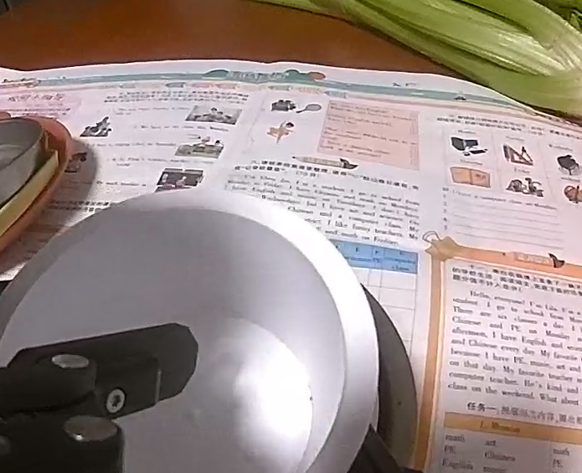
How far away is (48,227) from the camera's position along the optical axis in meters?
0.265

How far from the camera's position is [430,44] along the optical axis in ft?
1.281

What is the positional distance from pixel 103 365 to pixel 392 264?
0.170m

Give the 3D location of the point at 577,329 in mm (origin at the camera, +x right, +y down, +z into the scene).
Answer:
(136, 38, 211)

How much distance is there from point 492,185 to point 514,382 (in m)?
0.130

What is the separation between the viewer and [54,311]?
0.449ft

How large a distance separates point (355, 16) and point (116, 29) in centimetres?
24.4

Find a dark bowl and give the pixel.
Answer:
(388,369)

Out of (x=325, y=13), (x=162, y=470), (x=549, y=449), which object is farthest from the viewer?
(x=325, y=13)

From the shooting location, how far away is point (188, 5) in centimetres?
52.6

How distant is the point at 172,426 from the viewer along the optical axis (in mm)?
140

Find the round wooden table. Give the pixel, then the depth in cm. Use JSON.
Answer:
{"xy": [95, 17], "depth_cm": 52.6}

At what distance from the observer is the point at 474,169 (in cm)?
29.6

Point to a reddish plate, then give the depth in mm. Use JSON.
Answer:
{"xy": [66, 143], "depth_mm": 278}

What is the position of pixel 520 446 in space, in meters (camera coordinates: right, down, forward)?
(0.093, 0.076, 0.173)

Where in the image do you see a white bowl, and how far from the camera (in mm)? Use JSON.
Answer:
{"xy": [238, 336], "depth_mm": 153}

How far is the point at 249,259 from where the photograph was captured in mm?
143

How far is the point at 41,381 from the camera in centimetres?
7.3

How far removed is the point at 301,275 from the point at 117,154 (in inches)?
8.73

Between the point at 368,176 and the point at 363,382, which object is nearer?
the point at 363,382

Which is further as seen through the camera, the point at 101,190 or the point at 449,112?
the point at 449,112
